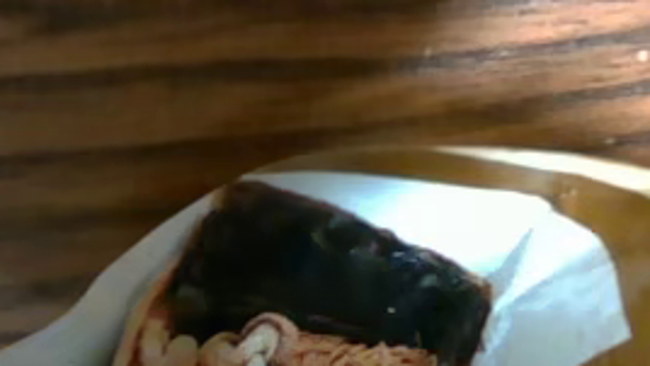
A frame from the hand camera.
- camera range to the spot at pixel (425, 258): 64 millimetres
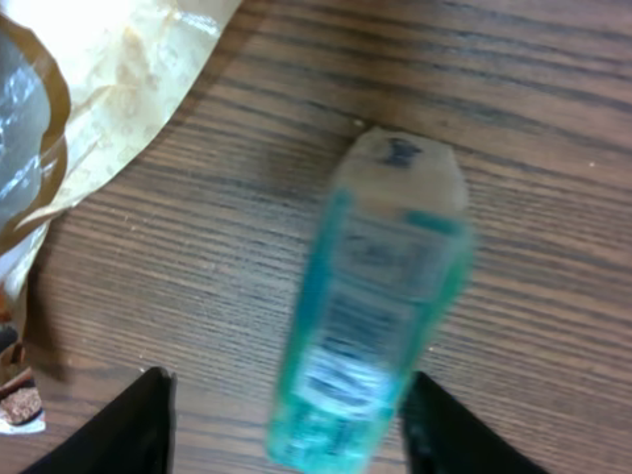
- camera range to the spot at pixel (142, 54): 92 millimetres
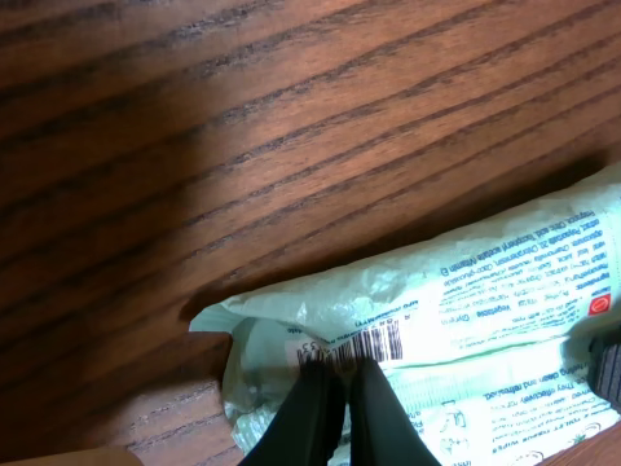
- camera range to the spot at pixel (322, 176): 90 millimetres
